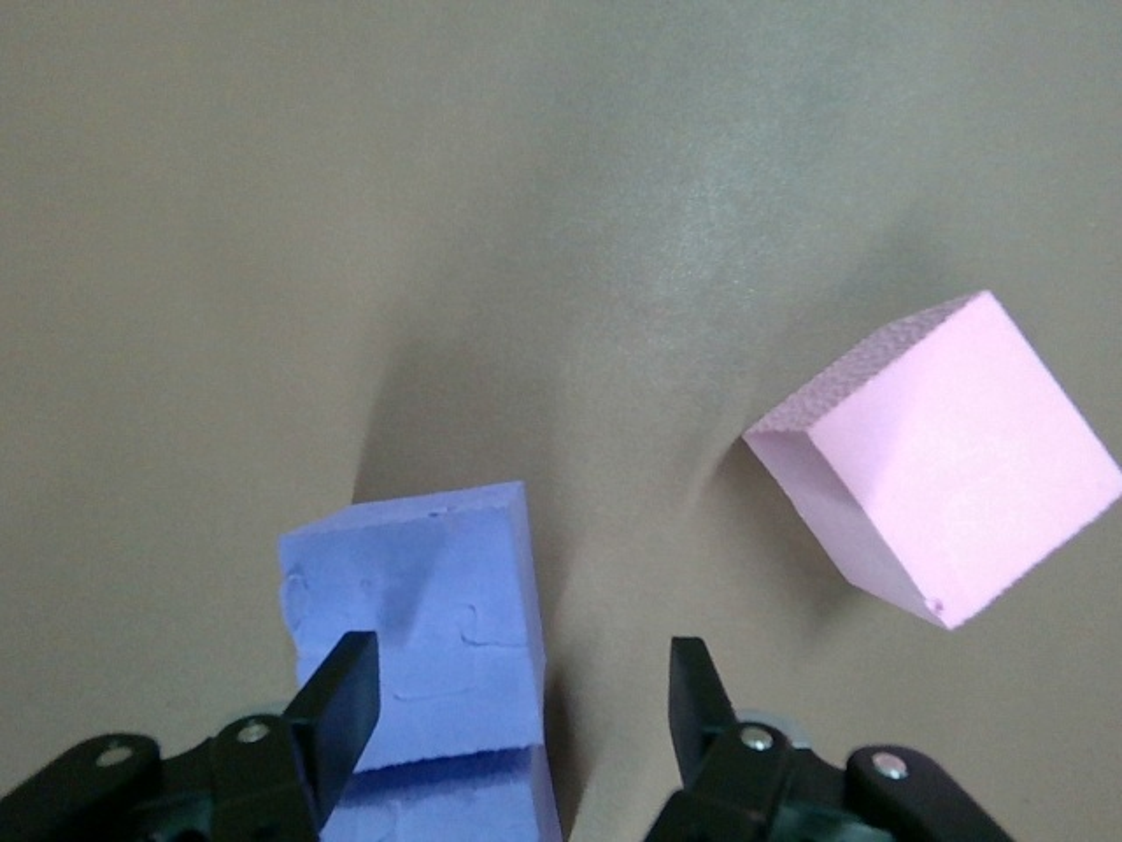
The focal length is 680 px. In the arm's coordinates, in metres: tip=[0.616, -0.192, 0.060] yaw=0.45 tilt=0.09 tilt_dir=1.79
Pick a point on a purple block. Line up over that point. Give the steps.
Purple block: at (430, 570)
Spot straight below the gripper: (524, 676)
Gap right in the image ≈ -0.023 m
Gap up in the image ≈ 0.028 m
Image right, in the arm's axes = (cos(yaw), sin(yaw)) = (cos(0.45), sin(0.45)) = (0.900, 0.435)
Image up, in the arm's axes = (-sin(yaw), cos(yaw)) = (-0.435, 0.900)
Move = gap right × image right + gap up × image up = -0.023 × (0.900, 0.435) + 0.028 × (-0.435, 0.900) = (-0.033, 0.015) m
Target = tip + move = (0.616, -0.192) + (-0.033, 0.015) = (0.583, -0.177) m
Length of the move = √((-0.033)² + 0.015²) = 0.036 m
Already lined up (within 0.02 m)? 0.036 ≥ 0.02, so no
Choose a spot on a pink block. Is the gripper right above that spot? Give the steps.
Pink block: at (940, 463)
Spot straight below the gripper: (524, 676)
Gap right in the image ≈ 0.105 m
Gap up in the image ≈ 0.052 m
Image right, in the arm's axes = (cos(yaw), sin(yaw)) = (cos(0.45), sin(0.45)) = (0.900, 0.435)
Image up, in the arm's axes = (-sin(yaw), cos(yaw)) = (-0.435, 0.900)
Move = gap right × image right + gap up × image up = 0.105 × (0.900, 0.435) + 0.052 × (-0.435, 0.900) = (0.072, 0.092) m
Target = tip + move = (0.616, -0.192) + (0.072, 0.092) = (0.688, -0.100) m
Length of the move = √(0.072² + 0.092²) = 0.117 m
Lined up (within 0.02 m)? 0.117 ≥ 0.02, so no
